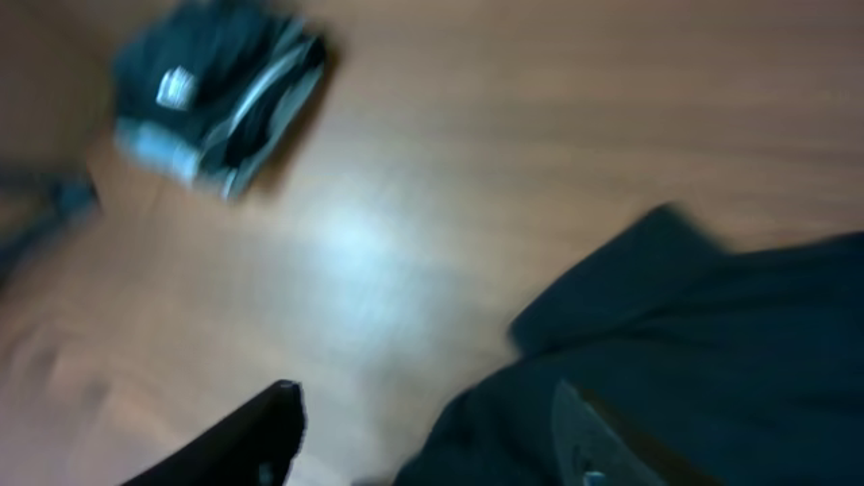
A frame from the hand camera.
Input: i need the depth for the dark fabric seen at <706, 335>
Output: The dark fabric seen at <706, 335> lies at roughly 0.340 m from the camera.
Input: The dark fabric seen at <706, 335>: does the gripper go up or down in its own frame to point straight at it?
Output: To aim directly at the dark fabric seen at <706, 335>, the end effector must shift, in its own frame, down.
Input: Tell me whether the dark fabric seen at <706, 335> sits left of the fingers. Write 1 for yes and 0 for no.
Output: 0
